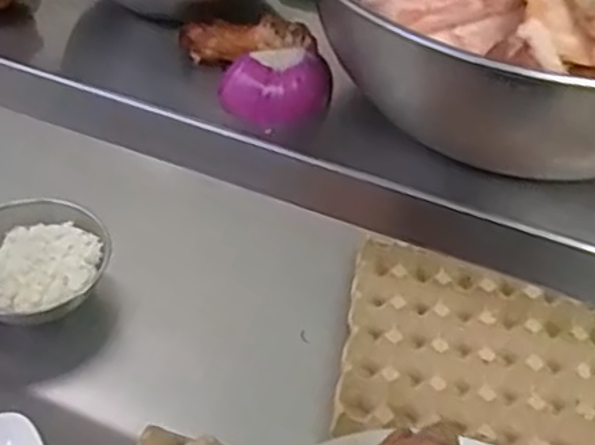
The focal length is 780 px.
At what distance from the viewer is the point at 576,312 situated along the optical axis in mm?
895

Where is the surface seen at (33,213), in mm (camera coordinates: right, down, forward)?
(-308, -10, 894)

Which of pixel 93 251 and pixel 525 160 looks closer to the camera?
pixel 525 160

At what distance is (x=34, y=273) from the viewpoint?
0.85 m

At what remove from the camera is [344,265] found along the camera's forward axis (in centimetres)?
92.2

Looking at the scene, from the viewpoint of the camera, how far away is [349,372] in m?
0.80

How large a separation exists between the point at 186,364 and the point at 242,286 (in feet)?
0.37

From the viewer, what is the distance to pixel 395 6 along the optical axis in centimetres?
29.3

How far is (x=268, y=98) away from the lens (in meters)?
0.36

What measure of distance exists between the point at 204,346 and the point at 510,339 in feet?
1.12

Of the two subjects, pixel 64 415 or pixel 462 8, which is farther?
pixel 64 415

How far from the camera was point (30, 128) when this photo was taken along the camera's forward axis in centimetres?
87.6

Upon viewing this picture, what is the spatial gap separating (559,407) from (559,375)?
0.120 ft

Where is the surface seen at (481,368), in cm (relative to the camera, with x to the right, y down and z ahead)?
(19.2, 15.3, 82.5)

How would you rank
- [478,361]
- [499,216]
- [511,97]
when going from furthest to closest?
[478,361] → [499,216] → [511,97]

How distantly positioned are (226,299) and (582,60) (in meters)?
0.67

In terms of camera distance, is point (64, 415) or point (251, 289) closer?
point (64, 415)

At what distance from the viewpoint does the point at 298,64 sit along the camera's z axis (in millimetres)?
364

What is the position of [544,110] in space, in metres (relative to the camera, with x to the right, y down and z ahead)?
(0.100, -0.046, 0.324)

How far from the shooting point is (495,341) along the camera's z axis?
2.850 ft

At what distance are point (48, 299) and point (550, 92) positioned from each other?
64.0 cm

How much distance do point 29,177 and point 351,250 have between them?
0.39 meters

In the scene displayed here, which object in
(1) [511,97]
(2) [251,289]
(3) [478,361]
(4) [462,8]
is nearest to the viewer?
(4) [462,8]
